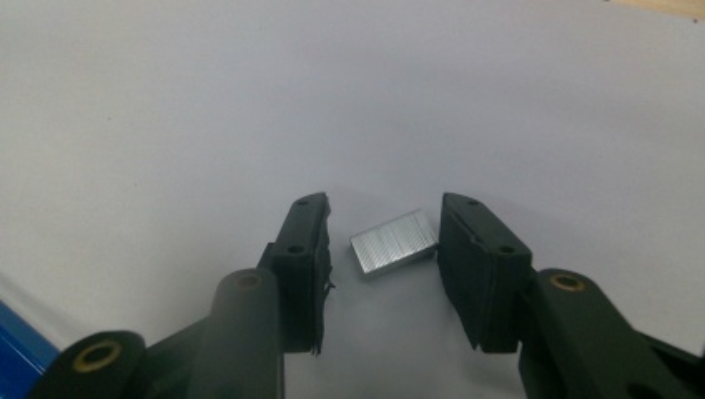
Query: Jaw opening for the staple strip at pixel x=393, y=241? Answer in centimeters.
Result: 1.3 cm
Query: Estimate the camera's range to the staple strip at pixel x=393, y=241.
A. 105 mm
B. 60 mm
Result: A. 105 mm
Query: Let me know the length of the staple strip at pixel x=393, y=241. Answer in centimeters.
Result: 2.4 cm
